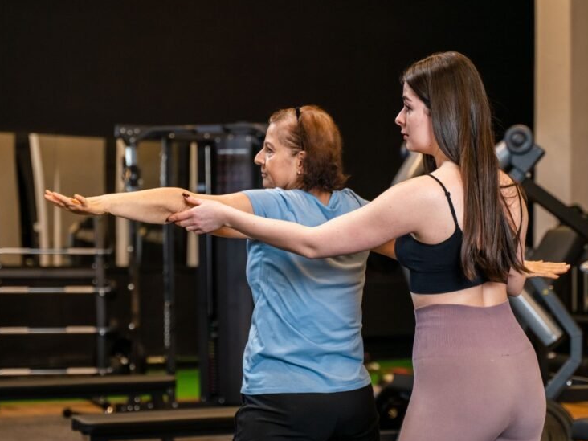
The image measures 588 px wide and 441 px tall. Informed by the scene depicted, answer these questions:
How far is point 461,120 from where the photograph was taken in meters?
1.96

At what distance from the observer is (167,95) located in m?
9.42

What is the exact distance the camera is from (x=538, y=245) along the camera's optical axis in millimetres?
6705

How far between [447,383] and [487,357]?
88 millimetres

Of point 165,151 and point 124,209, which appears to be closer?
point 124,209

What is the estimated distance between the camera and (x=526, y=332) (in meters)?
5.59

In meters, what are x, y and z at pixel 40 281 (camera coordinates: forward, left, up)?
(8.93, 2.20, -0.53)

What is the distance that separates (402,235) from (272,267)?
1.33 ft

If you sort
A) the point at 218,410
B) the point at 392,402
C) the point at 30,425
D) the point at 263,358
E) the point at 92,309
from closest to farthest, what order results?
the point at 263,358 → the point at 218,410 → the point at 392,402 → the point at 30,425 → the point at 92,309

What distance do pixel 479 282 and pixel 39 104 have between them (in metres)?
7.47

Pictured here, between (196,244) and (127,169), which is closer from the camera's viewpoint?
(127,169)

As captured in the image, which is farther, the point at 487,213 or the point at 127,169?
the point at 127,169

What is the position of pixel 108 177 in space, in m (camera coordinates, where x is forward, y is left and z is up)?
(9.37, 1.68, 0.39)

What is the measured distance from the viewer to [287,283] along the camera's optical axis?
2.28 meters

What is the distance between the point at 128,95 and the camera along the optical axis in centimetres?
928

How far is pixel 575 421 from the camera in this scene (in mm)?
4112

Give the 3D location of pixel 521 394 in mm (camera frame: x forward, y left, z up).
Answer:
(1962, -430, -329)

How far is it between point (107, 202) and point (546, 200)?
12.6 ft

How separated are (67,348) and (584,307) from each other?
464cm

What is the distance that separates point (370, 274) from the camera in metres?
10.3

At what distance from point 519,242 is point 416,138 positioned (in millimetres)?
289

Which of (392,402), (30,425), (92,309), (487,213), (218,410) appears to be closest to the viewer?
(487,213)

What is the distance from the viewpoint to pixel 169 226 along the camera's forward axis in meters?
7.51
